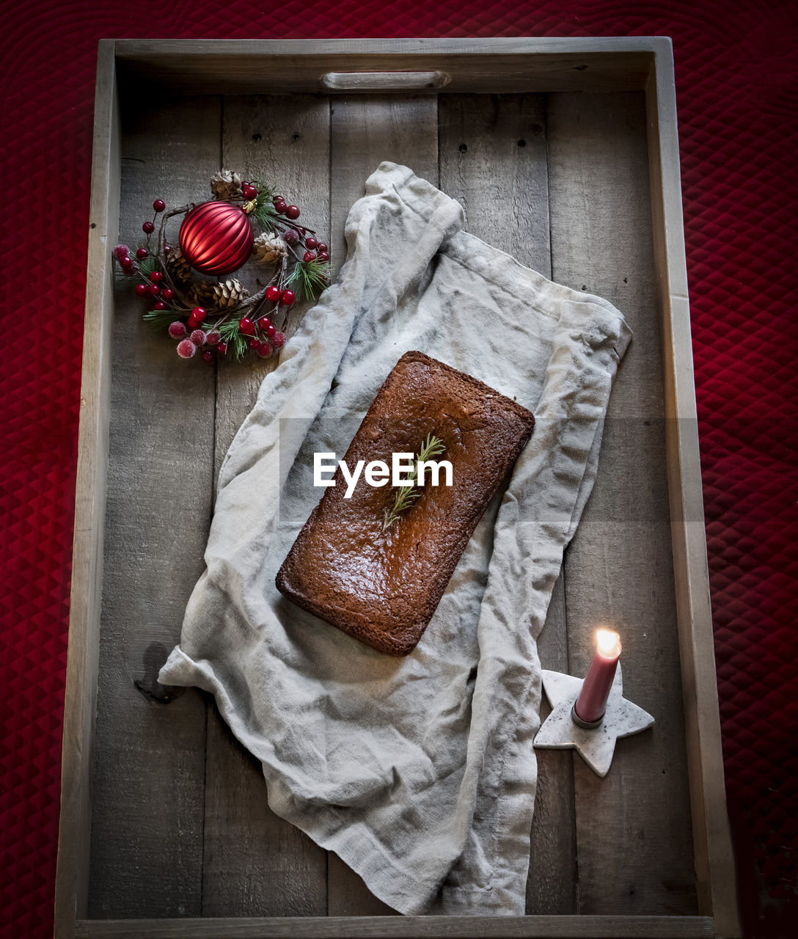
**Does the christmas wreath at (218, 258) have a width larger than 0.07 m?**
Yep

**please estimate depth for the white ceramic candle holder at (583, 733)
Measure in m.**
1.033 m

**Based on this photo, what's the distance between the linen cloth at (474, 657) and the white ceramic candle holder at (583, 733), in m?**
0.097 m

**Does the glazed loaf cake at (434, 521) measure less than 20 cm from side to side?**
Yep

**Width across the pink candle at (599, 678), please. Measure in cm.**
1.8 cm

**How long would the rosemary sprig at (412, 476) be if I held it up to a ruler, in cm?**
8.1 cm

